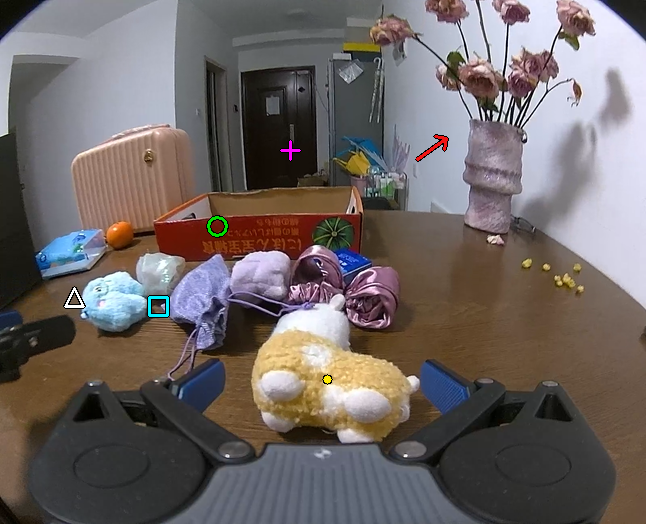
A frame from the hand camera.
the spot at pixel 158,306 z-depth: 32.7 centimeters
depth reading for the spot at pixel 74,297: 35.1 centimeters
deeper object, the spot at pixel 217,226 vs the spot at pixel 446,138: The spot at pixel 446,138
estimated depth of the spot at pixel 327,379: 16.6 centimeters
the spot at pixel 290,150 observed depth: 440.6 centimeters
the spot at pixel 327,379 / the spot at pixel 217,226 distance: 32.4 centimeters
